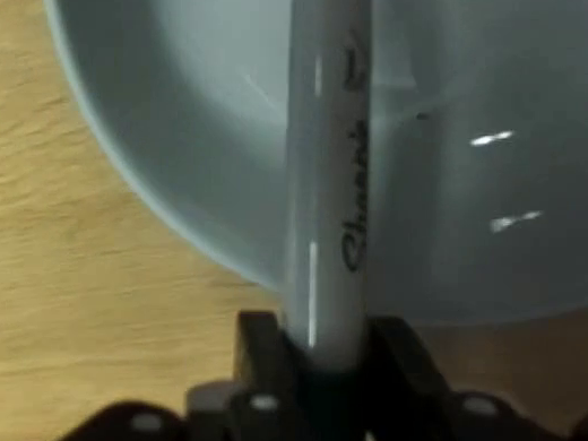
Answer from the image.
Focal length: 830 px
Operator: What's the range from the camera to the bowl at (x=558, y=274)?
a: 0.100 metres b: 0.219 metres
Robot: b
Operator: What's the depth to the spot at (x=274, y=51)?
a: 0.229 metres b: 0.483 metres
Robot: a
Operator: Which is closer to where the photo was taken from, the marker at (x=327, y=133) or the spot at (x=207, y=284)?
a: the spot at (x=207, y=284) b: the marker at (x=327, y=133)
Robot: b
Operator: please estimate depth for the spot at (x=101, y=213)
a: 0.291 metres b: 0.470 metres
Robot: a
